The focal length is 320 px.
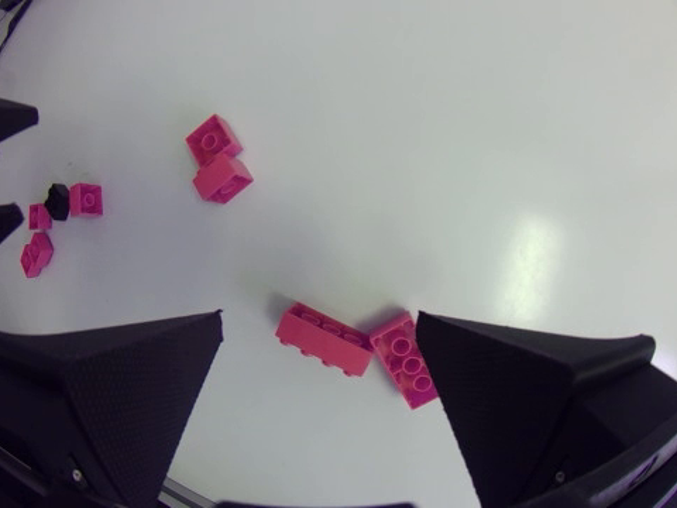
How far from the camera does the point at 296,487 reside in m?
0.243

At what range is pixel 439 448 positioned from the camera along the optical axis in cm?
22.3

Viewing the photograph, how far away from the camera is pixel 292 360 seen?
235mm

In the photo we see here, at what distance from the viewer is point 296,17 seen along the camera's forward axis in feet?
0.714

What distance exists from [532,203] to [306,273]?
174mm

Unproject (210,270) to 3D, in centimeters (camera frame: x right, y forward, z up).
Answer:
(-10.1, 24.0, -1.4)

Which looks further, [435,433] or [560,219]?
[435,433]

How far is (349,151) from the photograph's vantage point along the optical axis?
0.721 ft

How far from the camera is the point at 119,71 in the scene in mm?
247

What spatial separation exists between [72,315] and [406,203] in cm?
37.3

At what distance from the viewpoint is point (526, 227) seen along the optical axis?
8.07 inches

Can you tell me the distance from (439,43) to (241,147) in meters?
0.178

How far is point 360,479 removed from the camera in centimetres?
23.4

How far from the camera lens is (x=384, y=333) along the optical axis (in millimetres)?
209

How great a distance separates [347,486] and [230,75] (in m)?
0.374

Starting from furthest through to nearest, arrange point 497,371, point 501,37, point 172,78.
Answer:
point 172,78 > point 501,37 > point 497,371

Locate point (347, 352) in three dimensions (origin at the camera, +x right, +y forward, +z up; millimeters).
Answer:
(6, 197, -62)

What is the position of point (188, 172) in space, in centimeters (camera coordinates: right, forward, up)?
(-12.4, 23.9, 6.6)

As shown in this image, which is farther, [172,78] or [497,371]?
[172,78]

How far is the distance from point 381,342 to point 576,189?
19.0 cm

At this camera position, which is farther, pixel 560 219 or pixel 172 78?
pixel 172 78

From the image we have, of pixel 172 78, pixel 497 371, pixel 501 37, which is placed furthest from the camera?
pixel 172 78

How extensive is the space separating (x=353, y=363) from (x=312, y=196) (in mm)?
117
